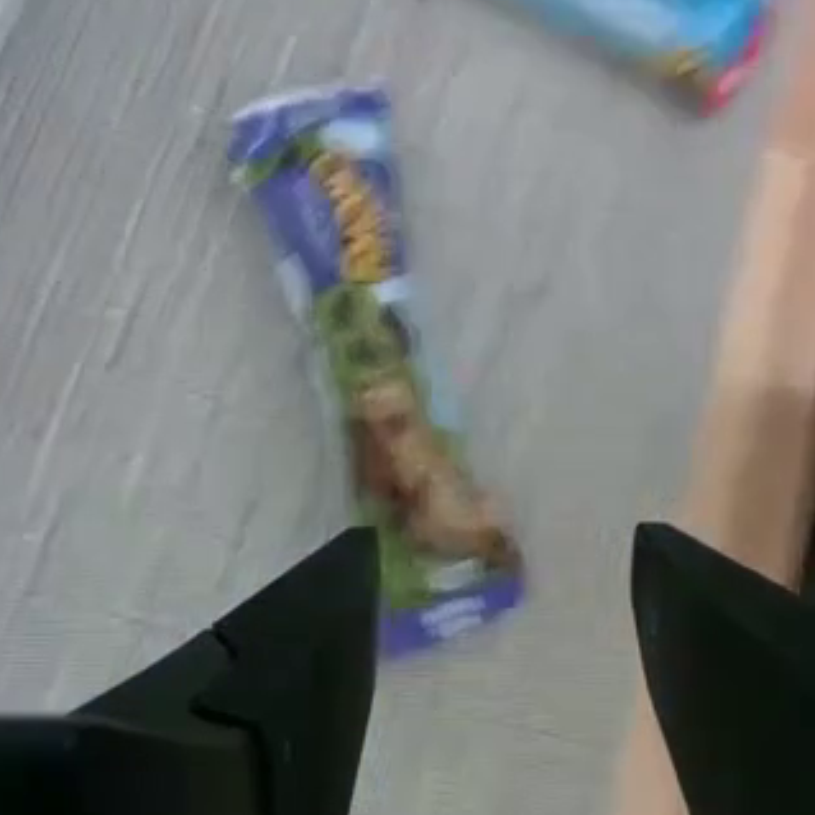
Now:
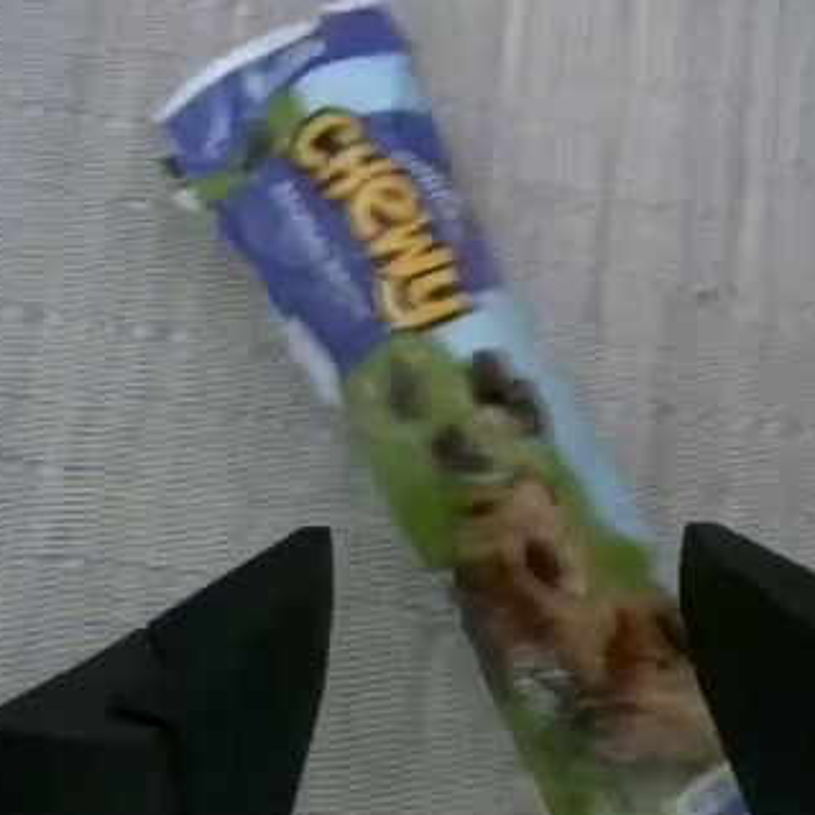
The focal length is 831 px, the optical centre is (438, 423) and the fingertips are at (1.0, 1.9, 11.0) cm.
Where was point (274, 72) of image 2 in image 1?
[306, 114]
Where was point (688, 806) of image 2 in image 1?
[445, 579]
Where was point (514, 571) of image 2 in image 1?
[378, 425]
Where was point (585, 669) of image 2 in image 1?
[406, 489]
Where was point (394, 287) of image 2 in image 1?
[351, 256]
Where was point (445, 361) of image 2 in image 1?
[371, 302]
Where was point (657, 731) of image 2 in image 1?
[437, 532]
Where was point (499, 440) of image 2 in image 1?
[387, 352]
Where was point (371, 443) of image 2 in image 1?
[318, 338]
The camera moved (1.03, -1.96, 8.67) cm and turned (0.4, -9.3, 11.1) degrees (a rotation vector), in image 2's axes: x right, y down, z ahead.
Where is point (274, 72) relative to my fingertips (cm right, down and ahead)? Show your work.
In image 1: (306, 114)
Lens distortion: small
Without the rotation = (306, 114) rotated by (-0.4, 9.3, -11.1) degrees = (386, 144)
Parallax in x = 386 - 274 = 112 px
Pixels from centre = 386 - 438 = -52 px
Depth = (focal length × move right - pixels from centre × move ahead) / parallax = (831 × 1.03 - (-52) × 8.67) / 112 = (855.93 - (-450.84)) / 112 = 1306.77 / 112 = 11.7 cm
Right of the camera = (x - centre x) × depth / focal length = (274 - 438) × 11.7 / 831 = -2.3 cm
Down from the camera = (y - centre y) × depth / focal length = (72 - 423) × 11.7 / 831 = -4.9 cm
From the fingertips = (right, down, depth) - fingertips = (-2.3, -4.9, 11.7) - (1.0, 1.9, 11.0) = (-3.3, -6.8, 0.7) cm
If I closed now, would that point be between the fingertips? no
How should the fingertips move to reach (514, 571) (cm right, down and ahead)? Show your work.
In image 1: (378, 425)
Lens distortion: small
Without the rotation = (378, 425) rotated by (-0.4, 9.3, -11.1) degrees = (514, 429)
Parallax in y = 429 - 571 = -142 px
Pixels from centre = 429 - 423 = 6 px
Depth = (focal length × move down - pixels from centre × move ahead) / parallax = (831 × (-1.96) - 6 × 8.67) / (-142) = (-1628.76 - 52.02) / (-142) = -1680.78 / (-142) = 11.8 cm
Right of the camera = (x - centre x) × depth / focal length = (514 - 438) × 11.8 / 831 = 1.1 cm
Down from the camera = (y - centre y) × depth / focal length = (571 - 423) × 11.8 / 831 = 2.1 cm
From the fingertips = (right, down, depth) - fingertips = (1.1, 2.1, 11.8) - (1.0, 1.9, 11.0) = (0.1, 0.2, 0.8) cm
If I closed now, would that point be between the fingertips? maybe
